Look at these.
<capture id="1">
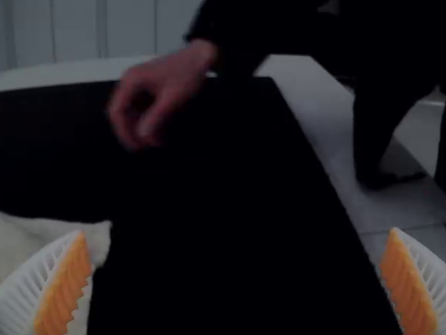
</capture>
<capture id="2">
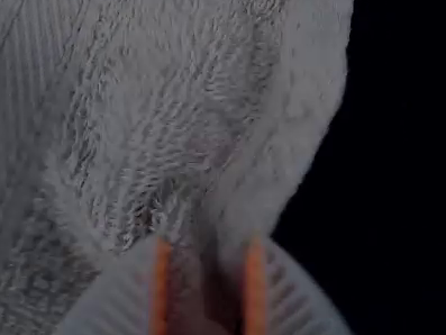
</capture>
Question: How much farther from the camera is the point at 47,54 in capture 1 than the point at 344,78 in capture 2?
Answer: 3.12 m

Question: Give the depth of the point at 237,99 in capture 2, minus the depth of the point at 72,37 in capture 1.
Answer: -3.07 m

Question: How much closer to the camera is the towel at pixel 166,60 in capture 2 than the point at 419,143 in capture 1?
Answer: 2.25 m

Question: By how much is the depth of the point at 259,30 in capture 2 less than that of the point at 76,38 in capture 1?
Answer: 3.07 m

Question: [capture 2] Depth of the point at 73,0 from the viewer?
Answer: 0.14 m

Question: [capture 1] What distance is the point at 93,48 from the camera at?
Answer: 3.27 m

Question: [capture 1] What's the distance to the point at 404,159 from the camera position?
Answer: 0.61 m

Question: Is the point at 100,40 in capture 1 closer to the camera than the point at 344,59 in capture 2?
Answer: no

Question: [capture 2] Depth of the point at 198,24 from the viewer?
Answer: 0.13 m

